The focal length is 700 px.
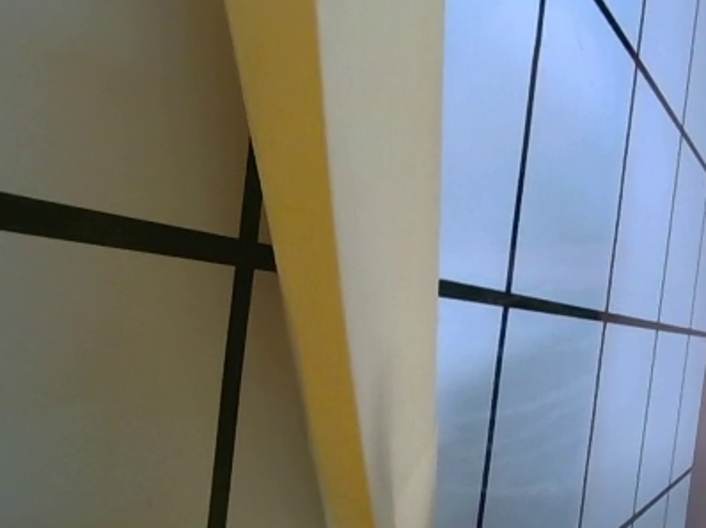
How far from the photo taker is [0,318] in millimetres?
76

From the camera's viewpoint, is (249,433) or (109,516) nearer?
(109,516)

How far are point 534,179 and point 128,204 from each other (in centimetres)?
13.4

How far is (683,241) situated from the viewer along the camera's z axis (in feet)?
1.27

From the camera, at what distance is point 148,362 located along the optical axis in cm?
9.2

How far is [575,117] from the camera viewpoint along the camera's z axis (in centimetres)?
22.0

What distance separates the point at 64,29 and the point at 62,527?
5.7 centimetres

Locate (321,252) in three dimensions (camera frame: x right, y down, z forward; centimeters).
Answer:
(-0.5, -0.2, 11.6)

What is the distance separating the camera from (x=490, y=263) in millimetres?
177

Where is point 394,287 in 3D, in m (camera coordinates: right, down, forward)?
(0.008, 0.005, 0.135)

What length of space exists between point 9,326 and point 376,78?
0.07 m

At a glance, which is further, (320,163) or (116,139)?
(320,163)

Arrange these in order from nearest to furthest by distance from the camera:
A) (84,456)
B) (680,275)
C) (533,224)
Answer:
1. (84,456)
2. (533,224)
3. (680,275)

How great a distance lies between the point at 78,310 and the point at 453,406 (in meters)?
0.10

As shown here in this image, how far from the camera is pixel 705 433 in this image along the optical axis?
54.5 cm

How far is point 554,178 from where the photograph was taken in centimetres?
20.9

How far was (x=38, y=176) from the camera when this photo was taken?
0.08 meters

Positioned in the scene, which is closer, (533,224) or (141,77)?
(141,77)

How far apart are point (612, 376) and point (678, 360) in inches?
6.13

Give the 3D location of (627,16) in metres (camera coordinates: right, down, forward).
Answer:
(0.100, -0.090, 0.258)

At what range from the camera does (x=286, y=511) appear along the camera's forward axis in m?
0.12

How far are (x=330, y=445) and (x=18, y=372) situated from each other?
0.200 ft

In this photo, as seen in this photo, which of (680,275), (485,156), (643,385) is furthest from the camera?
(680,275)
